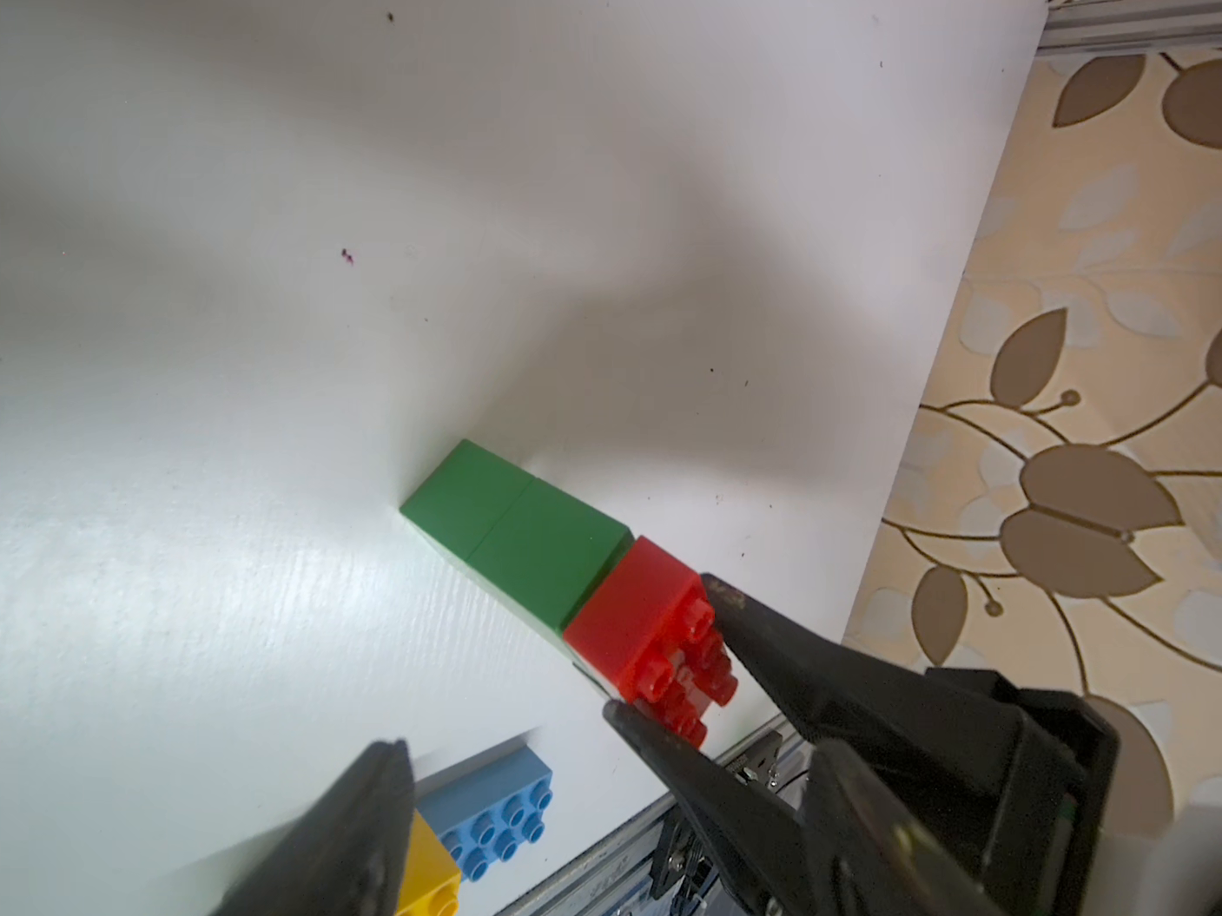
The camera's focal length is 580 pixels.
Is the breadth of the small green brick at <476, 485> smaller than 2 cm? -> No.
